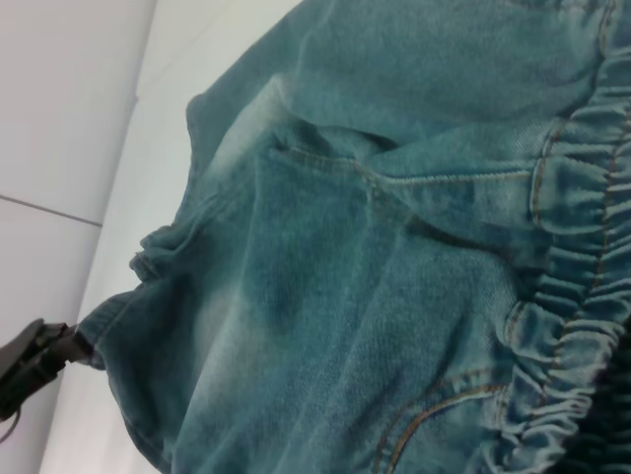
Prompt: Where along the depth axis is pixel x=513, y=302, counting from the camera? Answer in cm. Use a full sentence.
Response: The picture puts pixel x=513, y=302 at a depth of 22.3cm.

Prompt: What's the depth to pixel x=343, y=262? Answer in cm. Use a full sentence.
Response: Looking through the camera, pixel x=343, y=262 is about 32.2cm away.

Prompt: Pixel x=120, y=419 and pixel x=158, y=30: distance? Answer in cm. Use a full sentence.
Response: In the real scene, pixel x=120, y=419 and pixel x=158, y=30 are separated by 59.1cm, point to point.

Prompt: How far does pixel x=120, y=419 lie from the point of view of this shot? Answer in cm. Use a full sentence.
Response: Along the camera's viewing axis, pixel x=120, y=419 is 58.6cm out.

Prompt: distance camera pixel x=419, y=210
Answer in cm. Use a full sentence.
Response: The estimated depth of pixel x=419, y=210 from the camera is 26.6cm.

Prompt: Of the two, pixel x=158, y=30 and pixel x=395, y=54, which is closest to the camera? Use a full sentence.
Response: In the comparison between pixel x=158, y=30 and pixel x=395, y=54, the closer to the camera is pixel x=395, y=54.

Prompt: What is the depth value of pixel x=426, y=79? Answer in cm. Use a full sentence.
Response: In this image, the depth of pixel x=426, y=79 is roughly 28.5cm.

